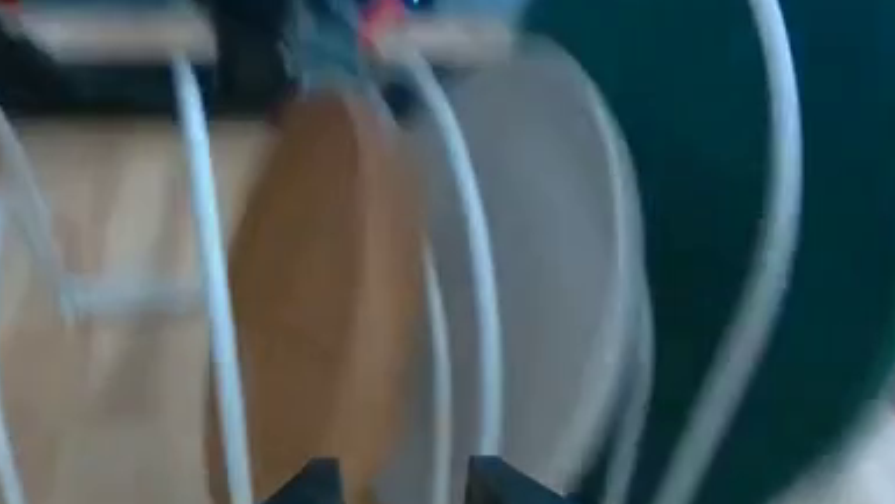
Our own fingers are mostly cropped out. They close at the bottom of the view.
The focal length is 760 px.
Operator: Gripper-frame vertical error to the white plate at pixel (552, 161)? Round it. Spell it out.
Robot: up: three centimetres
Operator: Where does the large dark green plate at pixel (645, 12) sit laterally compared with the fingertips? Round it. Spell it out.
Robot: right: eight centimetres
Operator: From the tips of the fingers, how far forward along the approach axis is the large dark green plate at pixel (645, 12)? Round it. Spell it out.
Robot: eighteen centimetres
